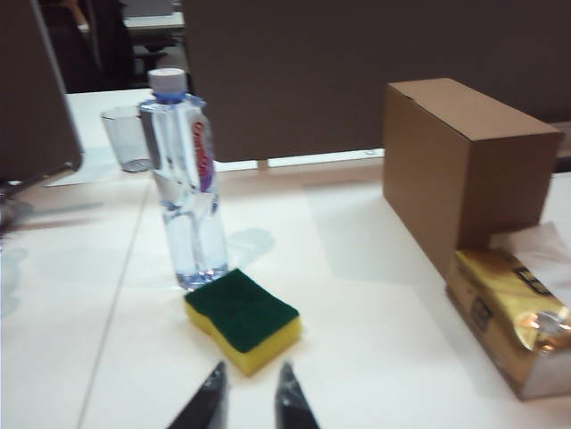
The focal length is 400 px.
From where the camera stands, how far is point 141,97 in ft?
4.018

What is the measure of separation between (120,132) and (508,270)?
63.4cm

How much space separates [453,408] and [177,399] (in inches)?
8.99

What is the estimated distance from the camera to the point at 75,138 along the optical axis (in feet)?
2.132

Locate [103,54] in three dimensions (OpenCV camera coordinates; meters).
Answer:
(-1.150, -0.981, 2.475)

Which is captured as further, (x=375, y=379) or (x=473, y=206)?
(x=473, y=206)

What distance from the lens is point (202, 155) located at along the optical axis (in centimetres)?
39.2

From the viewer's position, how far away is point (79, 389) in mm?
356

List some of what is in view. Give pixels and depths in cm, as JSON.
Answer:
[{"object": "table", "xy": [108, 323], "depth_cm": 42.4}]

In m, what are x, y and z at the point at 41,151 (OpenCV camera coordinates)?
(-0.393, -0.100, 0.636)

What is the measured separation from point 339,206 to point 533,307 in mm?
330

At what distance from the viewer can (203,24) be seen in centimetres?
60.2

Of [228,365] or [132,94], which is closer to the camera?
[228,365]

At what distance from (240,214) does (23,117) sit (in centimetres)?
35.1

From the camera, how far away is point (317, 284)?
467mm

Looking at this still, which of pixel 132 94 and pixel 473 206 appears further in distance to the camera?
pixel 132 94

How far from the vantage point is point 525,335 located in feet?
1.065

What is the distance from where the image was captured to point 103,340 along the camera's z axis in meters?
0.404
